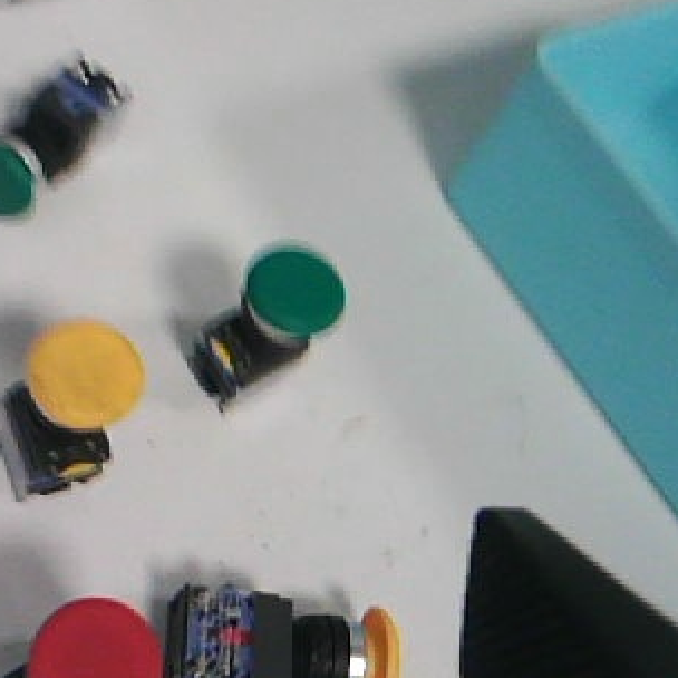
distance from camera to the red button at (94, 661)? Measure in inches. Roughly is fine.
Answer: 12 in, roughly.
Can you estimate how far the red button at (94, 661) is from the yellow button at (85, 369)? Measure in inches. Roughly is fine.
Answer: About 3 in, straight-line.
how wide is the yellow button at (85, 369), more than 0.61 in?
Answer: Yes.
